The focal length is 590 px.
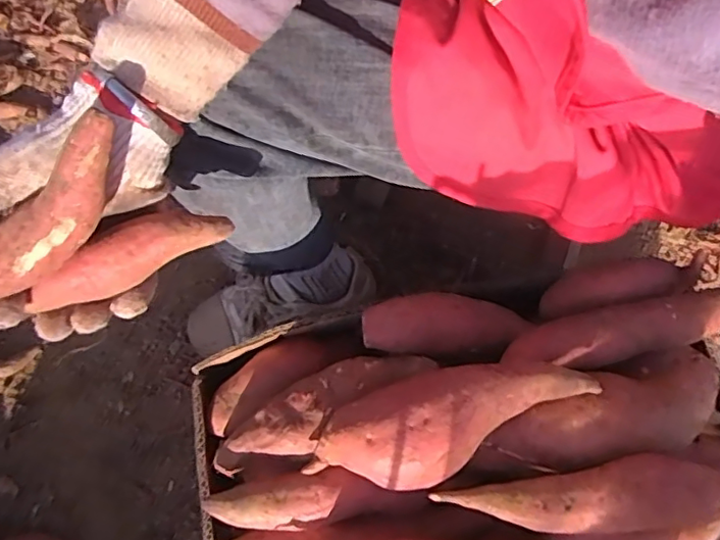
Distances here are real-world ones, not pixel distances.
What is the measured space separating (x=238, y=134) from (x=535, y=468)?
1.017ft

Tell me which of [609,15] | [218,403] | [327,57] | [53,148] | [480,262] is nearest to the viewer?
[609,15]

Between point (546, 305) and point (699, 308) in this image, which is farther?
point (546, 305)

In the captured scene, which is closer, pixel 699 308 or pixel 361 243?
pixel 699 308

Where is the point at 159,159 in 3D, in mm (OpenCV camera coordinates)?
(-119, -66, 349)

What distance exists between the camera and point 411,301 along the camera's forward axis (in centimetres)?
46.5

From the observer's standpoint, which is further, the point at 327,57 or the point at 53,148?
the point at 327,57

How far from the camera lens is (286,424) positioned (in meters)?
0.427

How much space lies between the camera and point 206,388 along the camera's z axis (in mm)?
483

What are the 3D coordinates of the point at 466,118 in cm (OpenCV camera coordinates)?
(6.8, -9.7, 38.2)

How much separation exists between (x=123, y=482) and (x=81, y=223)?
1.608 feet

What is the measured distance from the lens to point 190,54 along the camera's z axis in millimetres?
319

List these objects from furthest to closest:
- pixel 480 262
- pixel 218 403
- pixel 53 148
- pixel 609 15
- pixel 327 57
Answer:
pixel 480 262 → pixel 218 403 → pixel 327 57 → pixel 53 148 → pixel 609 15

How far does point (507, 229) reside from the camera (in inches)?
31.10

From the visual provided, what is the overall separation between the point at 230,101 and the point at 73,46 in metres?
0.580

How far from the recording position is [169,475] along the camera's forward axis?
70.3cm

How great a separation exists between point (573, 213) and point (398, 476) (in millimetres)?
202

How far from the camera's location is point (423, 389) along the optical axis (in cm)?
39.4

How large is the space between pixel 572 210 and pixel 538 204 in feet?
0.089

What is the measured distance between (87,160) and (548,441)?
1.118ft

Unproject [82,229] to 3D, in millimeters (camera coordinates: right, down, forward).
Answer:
(-150, -22, 317)

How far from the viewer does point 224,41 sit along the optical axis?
327 millimetres

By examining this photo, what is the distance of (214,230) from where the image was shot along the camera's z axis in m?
0.363
